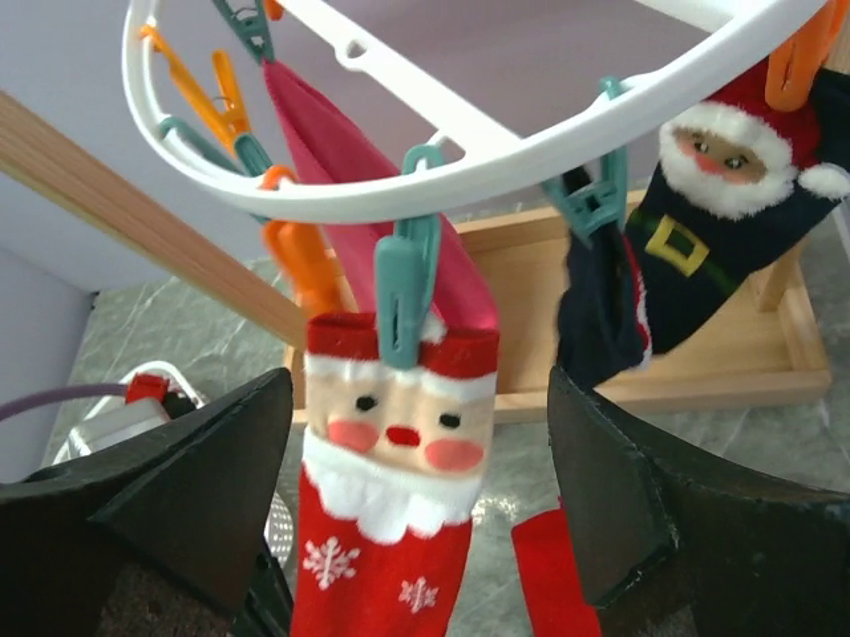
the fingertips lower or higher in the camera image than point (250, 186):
lower
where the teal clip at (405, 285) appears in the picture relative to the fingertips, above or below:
above
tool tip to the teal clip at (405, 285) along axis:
2.8 centimeters
